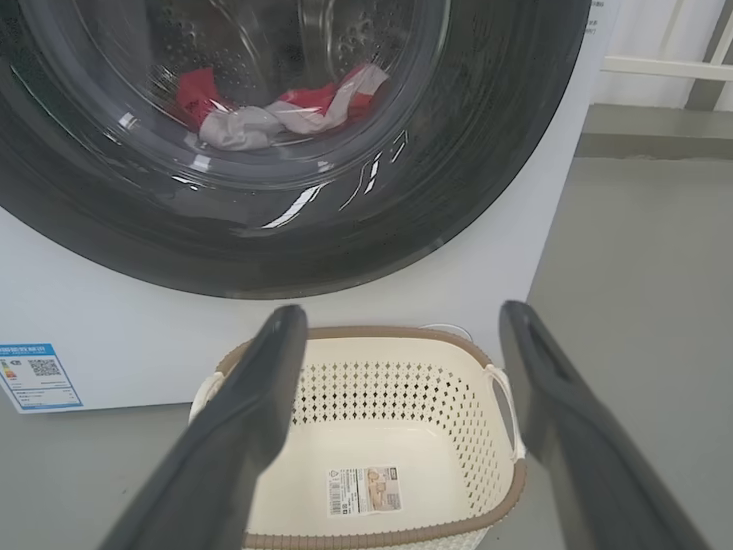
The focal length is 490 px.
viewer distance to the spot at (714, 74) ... 137.7 cm.
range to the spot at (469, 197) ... 40.7 cm.
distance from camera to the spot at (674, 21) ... 127.9 cm.
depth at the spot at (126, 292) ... 49.2 cm.
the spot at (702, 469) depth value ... 58.6 cm.
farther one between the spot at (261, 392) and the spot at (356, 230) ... The spot at (356, 230).
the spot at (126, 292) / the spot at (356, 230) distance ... 24.3 cm.
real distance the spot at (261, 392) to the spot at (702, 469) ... 71.6 cm.
